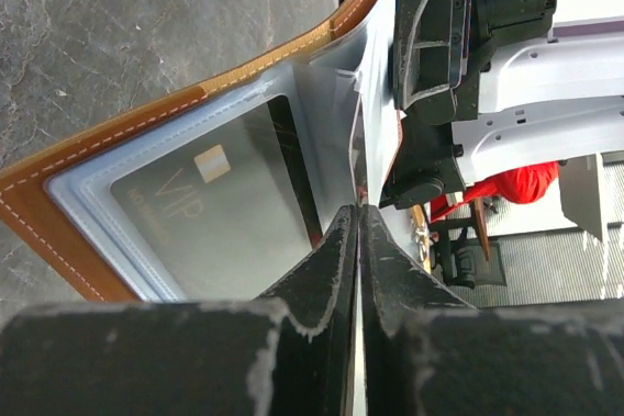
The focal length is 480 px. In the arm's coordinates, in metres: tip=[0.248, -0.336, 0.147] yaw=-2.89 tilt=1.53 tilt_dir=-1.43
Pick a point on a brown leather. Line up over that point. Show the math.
Brown leather: at (60, 246)
Where the gripper would land: (268, 228)
Gap right in the picture ≈ -0.054 m
Gap up in the picture ≈ -0.023 m
Picture right, in the arm's axes = (cos(yaw), sin(yaw)) = (cos(-2.89), sin(-2.89)) = (-0.969, -0.249)
Picture up, in the arm's axes = (-sin(yaw), cos(yaw)) = (0.249, -0.969)
Move = gap right × picture right + gap up × picture up = -0.054 × (-0.969, -0.249) + (-0.023) × (0.249, -0.969) = (0.047, 0.036) m
Target = tip + move = (0.248, -0.336) + (0.047, 0.036) = (0.295, -0.300) m
Length of the move = √(0.047² + 0.036²) = 0.059 m
Lined up before the move (within 0.02 m)? 0.059 ≥ 0.02, so no
